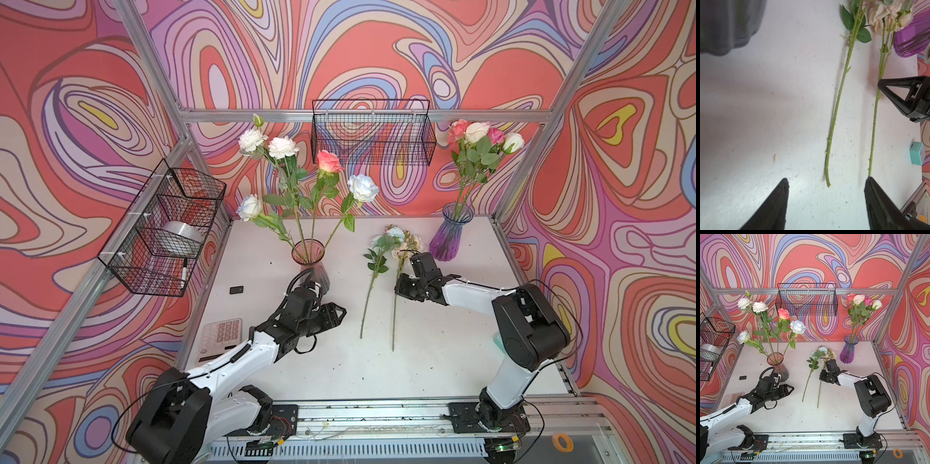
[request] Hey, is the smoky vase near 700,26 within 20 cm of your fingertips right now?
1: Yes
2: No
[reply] 1: Yes
